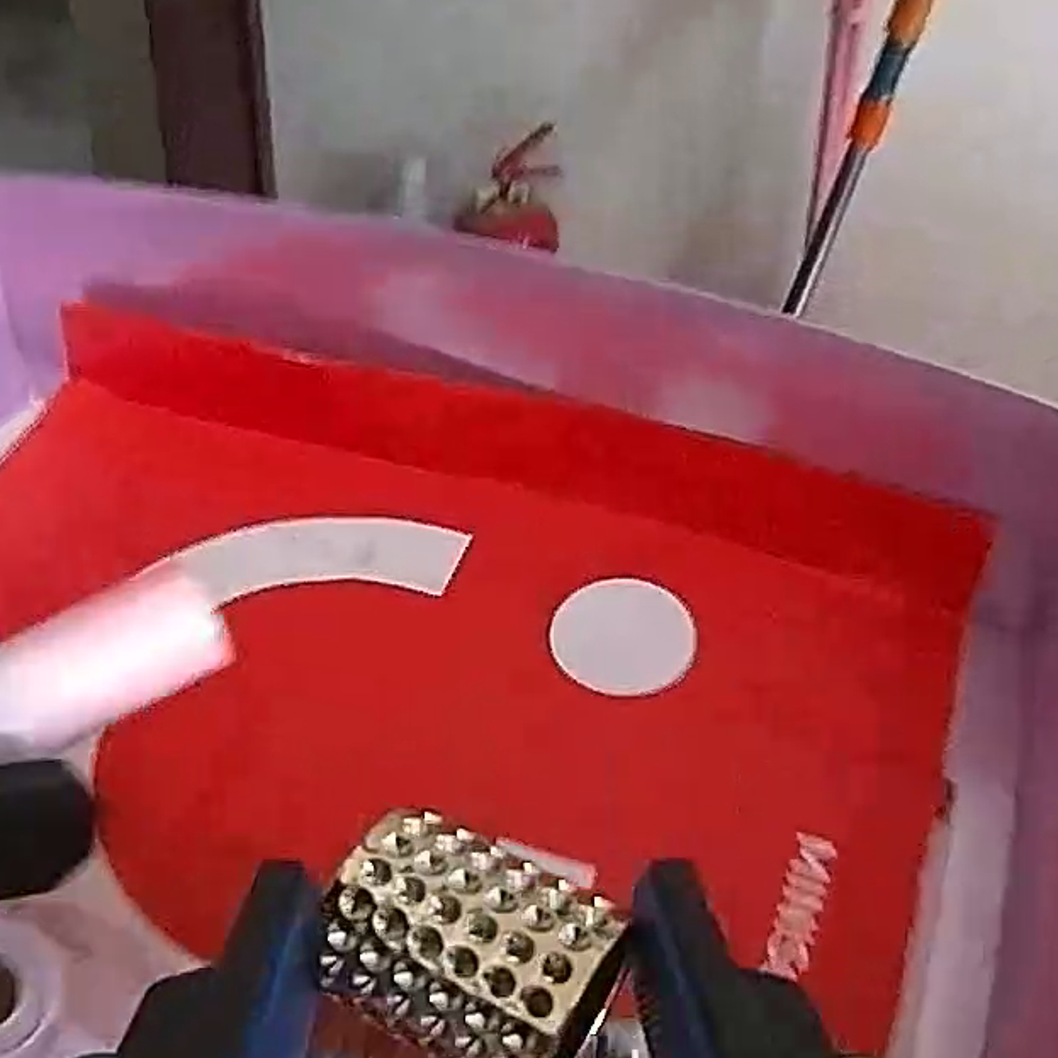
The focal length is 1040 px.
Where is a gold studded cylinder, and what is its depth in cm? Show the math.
Location: (471, 968)
Endpoints: (412, 1043), (522, 848)
Apparent size = √((522 - 412)² + (1043 - 848)²) = 224 px
Real size ≈ 2.4 cm
Depth = focal length · real size / apparent size = 1040 · 2.4 / 224 = 11.1 cm
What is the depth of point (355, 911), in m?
0.108
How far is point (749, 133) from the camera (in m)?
1.023
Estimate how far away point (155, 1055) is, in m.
0.083
